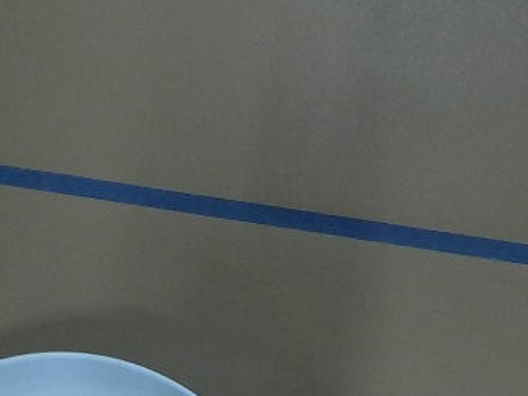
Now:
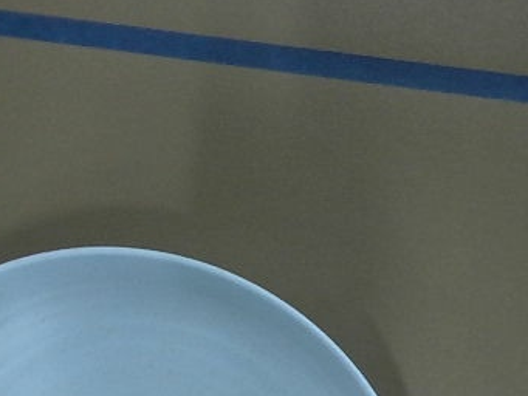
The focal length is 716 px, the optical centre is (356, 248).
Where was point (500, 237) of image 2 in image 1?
[379, 348]
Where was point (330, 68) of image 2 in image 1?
[251, 215]
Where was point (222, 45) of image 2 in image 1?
[169, 196]
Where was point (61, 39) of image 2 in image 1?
[47, 188]
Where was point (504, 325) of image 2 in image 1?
out of view
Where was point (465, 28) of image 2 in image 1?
[354, 188]
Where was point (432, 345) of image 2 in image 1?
out of view
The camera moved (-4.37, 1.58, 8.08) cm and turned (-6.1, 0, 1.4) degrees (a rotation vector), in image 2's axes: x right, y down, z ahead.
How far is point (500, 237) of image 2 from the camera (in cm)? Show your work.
Match in image 1: (379, 348)
Lens distortion: small
With the camera's turn undone = (379, 348) rotated by (6.1, 0, -1.4) degrees = (380, 271)
Parallax in x = 380 - 500 = -120 px
Pixels from centre = 380 - 356 = 24 px
Depth = (focal length × move right - pixels from centre × move ahead) / parallax = (716 × (-4.37) - 24 × 8.08) / (-120) = (-3128.92 - 193.92) / (-120) = -3322.84 / (-120) = 27.7 cm
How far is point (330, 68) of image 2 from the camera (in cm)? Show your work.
Match in image 1: (251, 215)
Lens distortion: small
With the camera's turn undone = (251, 215) rotated by (6.1, 0, -1.4) degrees = (248, 141)
Parallax in x = 248 - 330 = -82 px
Pixels from centre = 248 - 356 = -108 px
Depth = (focal length × move right - pixels from centre × move ahead) / parallax = (716 × (-4.37) - (-108) × 8.08) / (-82) = (-3128.92 - (-872.64)) / (-82) = -2256.28 / (-82) = 27.5 cm
